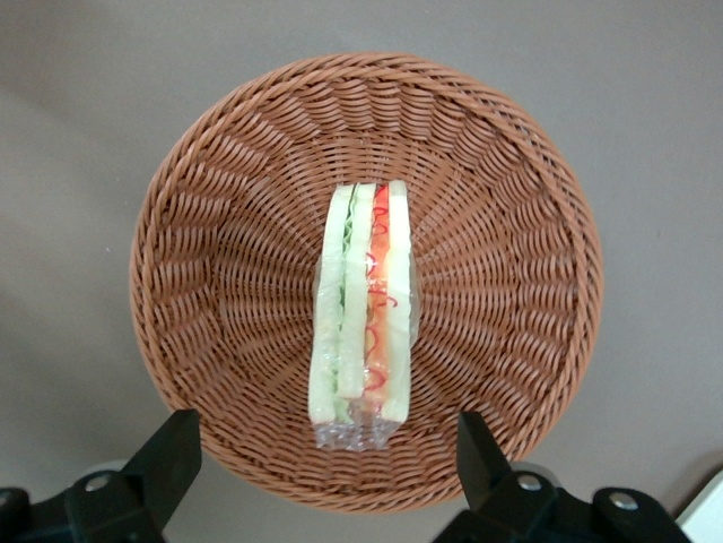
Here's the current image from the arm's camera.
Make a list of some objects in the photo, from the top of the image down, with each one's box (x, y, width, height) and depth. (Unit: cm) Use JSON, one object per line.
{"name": "brown wicker basket", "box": [130, 53, 473, 459], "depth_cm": 31.2}
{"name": "wrapped sandwich", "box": [308, 181, 109, 269], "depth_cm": 22.3}

